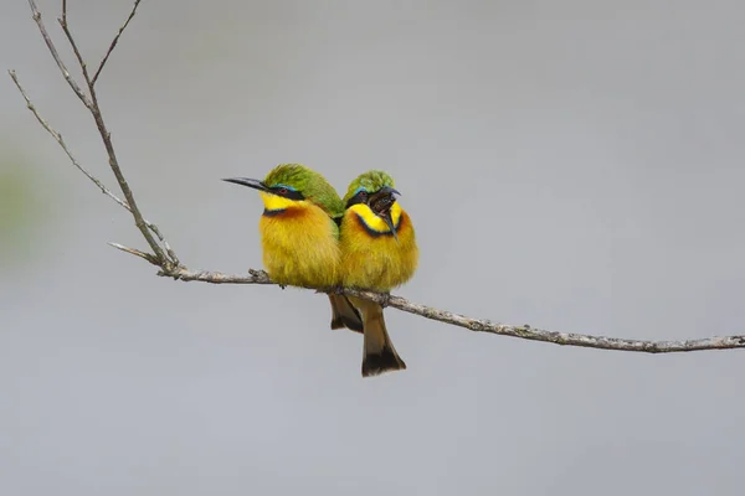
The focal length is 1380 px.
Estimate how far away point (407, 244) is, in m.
0.94
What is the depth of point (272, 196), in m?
0.90
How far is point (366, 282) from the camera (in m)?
0.93
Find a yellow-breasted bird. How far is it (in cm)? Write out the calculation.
Position in the image: (375, 259)
Opposite edges: (375, 170), (378, 373)
Span in the image = √((378 − 375)² + (373 − 170)²) = 203 px
Real span ≈ 13.5 cm
Depth = focal length × real span / span in the image = 1380 × 13.5 / 203 = 91.8 cm
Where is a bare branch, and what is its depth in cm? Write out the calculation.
Position in the image: (80, 168)
Opposite edges: (8, 71), (176, 259)
Span in the image = √((176 − 8)² + (259 − 71)²) = 252 px
Real span ≈ 16.0 cm
Depth = focal length × real span / span in the image = 1380 × 16.0 / 252 = 87.6 cm
